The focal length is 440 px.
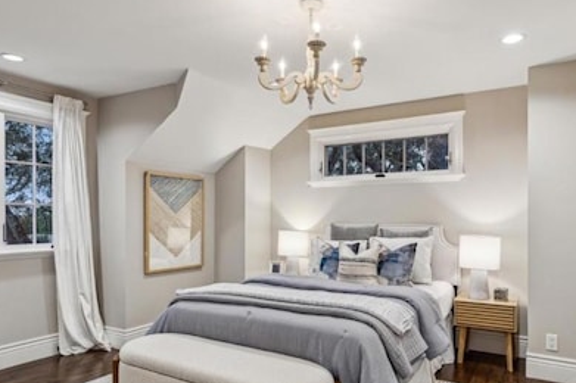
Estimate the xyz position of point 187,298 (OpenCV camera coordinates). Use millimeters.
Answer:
(-700, 765, 3137)

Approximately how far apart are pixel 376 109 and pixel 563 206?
2175 mm

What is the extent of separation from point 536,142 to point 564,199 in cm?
49

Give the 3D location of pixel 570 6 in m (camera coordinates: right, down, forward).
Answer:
(1.65, -1.07, 2.52)

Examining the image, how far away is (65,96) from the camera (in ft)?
14.4

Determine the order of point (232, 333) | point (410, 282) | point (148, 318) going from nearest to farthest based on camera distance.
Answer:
point (232, 333) < point (410, 282) < point (148, 318)

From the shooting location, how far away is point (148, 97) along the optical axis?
14.3 ft

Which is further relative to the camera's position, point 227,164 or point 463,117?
point 227,164

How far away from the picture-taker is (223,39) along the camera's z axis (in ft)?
10.4

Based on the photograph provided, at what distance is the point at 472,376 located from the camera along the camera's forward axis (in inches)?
131

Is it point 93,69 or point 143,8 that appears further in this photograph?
point 93,69

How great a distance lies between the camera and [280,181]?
5446 millimetres

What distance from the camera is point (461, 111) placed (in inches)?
166

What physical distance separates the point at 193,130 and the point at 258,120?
0.74 metres

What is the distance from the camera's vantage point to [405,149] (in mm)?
4606

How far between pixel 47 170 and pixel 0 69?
0.91 m

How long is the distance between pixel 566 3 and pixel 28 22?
3.24 m

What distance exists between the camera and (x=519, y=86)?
392 cm

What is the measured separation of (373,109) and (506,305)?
242cm

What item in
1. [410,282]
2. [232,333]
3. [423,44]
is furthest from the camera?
[410,282]

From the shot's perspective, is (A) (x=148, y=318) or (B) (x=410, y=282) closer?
(B) (x=410, y=282)

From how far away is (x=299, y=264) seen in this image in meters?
5.00

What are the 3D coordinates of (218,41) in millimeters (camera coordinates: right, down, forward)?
(-472, -1038, 3226)
